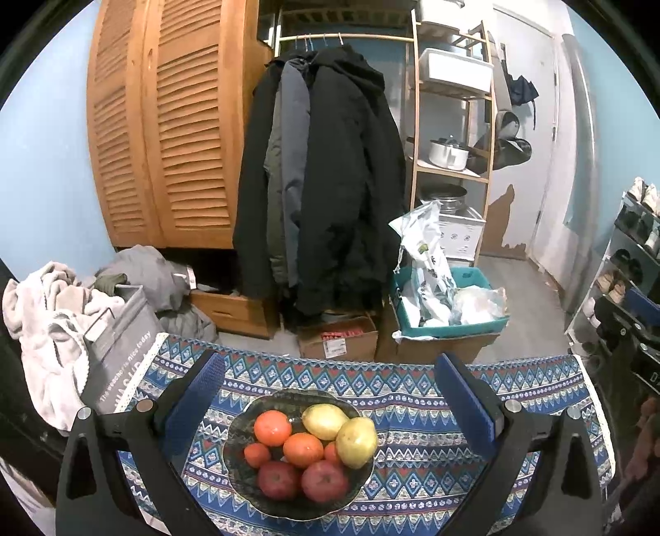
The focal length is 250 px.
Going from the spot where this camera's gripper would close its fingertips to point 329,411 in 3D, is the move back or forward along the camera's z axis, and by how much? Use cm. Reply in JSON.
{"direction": "forward", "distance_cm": 23.1}

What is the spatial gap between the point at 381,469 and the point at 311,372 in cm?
23.8

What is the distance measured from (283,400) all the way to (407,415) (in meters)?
0.23

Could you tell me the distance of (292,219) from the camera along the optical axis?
24.34 inches

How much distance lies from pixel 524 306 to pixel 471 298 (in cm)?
92.6

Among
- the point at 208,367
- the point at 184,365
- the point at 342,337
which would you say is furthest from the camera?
the point at 342,337

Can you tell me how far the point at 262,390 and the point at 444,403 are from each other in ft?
1.19

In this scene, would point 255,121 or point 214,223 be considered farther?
point 214,223

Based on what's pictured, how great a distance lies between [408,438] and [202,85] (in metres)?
0.96

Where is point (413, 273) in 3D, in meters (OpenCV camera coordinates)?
(0.243, -0.013, 0.694)

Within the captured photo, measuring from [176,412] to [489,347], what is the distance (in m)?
1.24

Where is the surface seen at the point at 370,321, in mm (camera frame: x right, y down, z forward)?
(152, 158, 905)

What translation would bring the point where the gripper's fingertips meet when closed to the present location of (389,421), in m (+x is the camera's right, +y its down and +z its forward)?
(0.105, 0.213, 0.246)

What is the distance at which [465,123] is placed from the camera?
82.5cm

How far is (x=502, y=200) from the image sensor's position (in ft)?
4.67

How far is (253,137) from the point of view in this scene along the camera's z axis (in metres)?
0.57

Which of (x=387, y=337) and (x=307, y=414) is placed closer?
(x=307, y=414)

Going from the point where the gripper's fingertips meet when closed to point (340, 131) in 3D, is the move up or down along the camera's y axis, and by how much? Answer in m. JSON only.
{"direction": "up", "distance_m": 0.382}

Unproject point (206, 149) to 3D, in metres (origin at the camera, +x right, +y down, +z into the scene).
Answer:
(-0.351, -0.372, 0.604)

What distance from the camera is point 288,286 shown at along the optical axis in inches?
28.95

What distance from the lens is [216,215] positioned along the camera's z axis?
724mm

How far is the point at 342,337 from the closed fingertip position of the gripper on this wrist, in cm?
73.3

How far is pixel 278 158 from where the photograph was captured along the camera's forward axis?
557 mm

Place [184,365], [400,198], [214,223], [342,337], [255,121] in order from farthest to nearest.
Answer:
[342,337] → [214,223] → [400,198] → [255,121] → [184,365]

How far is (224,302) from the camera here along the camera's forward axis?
925mm

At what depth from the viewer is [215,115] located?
1.788ft
